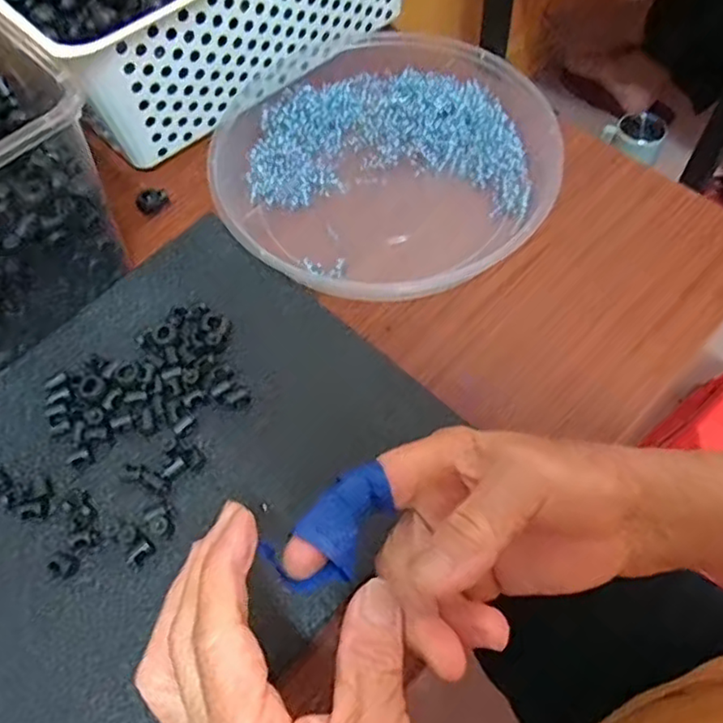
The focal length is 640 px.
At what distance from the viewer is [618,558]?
25.9cm

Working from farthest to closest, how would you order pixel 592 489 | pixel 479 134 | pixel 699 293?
pixel 479 134, pixel 699 293, pixel 592 489

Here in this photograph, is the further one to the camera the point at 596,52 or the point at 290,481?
the point at 596,52

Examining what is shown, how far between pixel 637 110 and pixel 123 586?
3.984ft

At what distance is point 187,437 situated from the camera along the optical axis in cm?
36.0

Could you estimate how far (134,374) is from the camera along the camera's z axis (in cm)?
37.8

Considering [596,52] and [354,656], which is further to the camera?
[596,52]

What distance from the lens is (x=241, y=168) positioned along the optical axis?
0.465 meters

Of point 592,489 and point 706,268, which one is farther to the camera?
point 706,268

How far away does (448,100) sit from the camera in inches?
18.62

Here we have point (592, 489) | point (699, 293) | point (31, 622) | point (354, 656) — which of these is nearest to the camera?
point (354, 656)

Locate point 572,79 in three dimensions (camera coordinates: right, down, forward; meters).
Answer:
(0.406, -0.541, 1.221)

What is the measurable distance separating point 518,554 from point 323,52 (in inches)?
16.51

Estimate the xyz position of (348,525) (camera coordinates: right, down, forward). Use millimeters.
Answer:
(-5, 64, 247)

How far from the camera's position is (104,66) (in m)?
0.397

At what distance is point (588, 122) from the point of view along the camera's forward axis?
49.33 inches

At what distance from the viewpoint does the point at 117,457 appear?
35.7 cm

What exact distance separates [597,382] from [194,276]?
266 mm

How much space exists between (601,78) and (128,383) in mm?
1130

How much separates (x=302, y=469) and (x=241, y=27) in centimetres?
30.6

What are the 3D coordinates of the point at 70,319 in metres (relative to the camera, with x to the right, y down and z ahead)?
(-0.190, -0.027, 0.414)

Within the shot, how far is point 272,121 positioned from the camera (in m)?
0.482

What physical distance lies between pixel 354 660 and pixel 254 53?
0.417 metres
